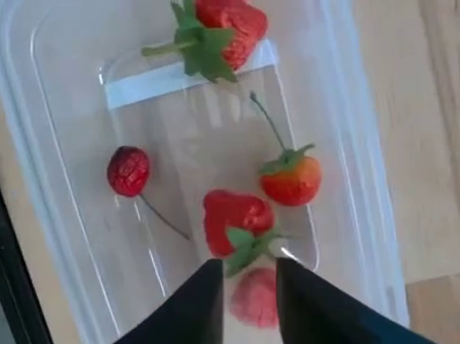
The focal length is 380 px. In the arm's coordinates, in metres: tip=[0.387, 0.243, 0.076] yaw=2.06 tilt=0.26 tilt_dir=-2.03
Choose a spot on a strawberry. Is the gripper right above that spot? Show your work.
Strawberry: pixel (238, 220)
Going straight down, the gripper lands at: (263, 232)
Gap right in the image: about -0.011 m
Gap up in the image: about 0.005 m
Image right, in the arm's axes = (cos(yaw), sin(yaw)) = (cos(2.06), sin(2.06)) = (-0.470, 0.883)
Image up, in the arm's axes = (-sin(yaw), cos(yaw)) = (-0.883, -0.470)
Move = gap right * image right + gap up * image up = -0.011 * (-0.470, 0.883) + 0.005 * (-0.883, -0.470) = (0.001, -0.012) m
New position = tip + move = (0.387, 0.243) + (0.001, -0.012) = (0.388, 0.231) m
Length of the move = sqrt(0.001^2 + (-0.012)^2) = 0.012 m
Lined up (within 0.02 m)? 0.012 < 0.02, so yes
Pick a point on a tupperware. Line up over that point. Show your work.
Tupperware: pixel (14, 70)
Going straight down, the gripper lands at: (263, 232)
Gap right in the image: about -0.129 m
Gap up in the image: about 0.077 m
Image right, in the arm's axes = (cos(yaw), sin(yaw)) = (cos(2.06), sin(2.06)) = (-0.470, 0.883)
Image up, in the arm's axes = (-sin(yaw), cos(yaw)) = (-0.883, -0.470)
Move = gap right * image right + gap up * image up = -0.129 * (-0.470, 0.883) + 0.077 * (-0.883, -0.470) = (-0.007, -0.150) m
New position = tip + move = (0.387, 0.243) + (-0.007, -0.150) = (0.380, 0.093) m
Length of the move = sqrt((-0.007)^2 + (-0.150)^2) = 0.150 m
Lined up before the move (within 0.02 m)? 0.150 >= 0.02, so no
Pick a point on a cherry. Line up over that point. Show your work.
Cherry: pixel (130, 170)
Going straight down, the gripper lands at: (263, 232)
Gap right in the image: about -0.062 m
Gap up in the image: about 0.026 m
Image right, in the arm's axes = (cos(yaw), sin(yaw)) = (cos(2.06), sin(2.06)) = (-0.470, 0.883)
Image up, in the arm's axes = (-sin(yaw), cos(yaw)) = (-0.883, -0.470)
Move = gap right * image right + gap up * image up = -0.062 * (-0.470, 0.883) + 0.026 * (-0.883, -0.470) = (0.006, -0.067) m
New position = tip + move = (0.387, 0.243) + (0.006, -0.067) = (0.393, 0.176) m
Length of the move = sqrt(0.006^2 + (-0.067)^2) = 0.067 m
Lined up before the move (within 0.02 m)? 0.067 >= 0.02, so no
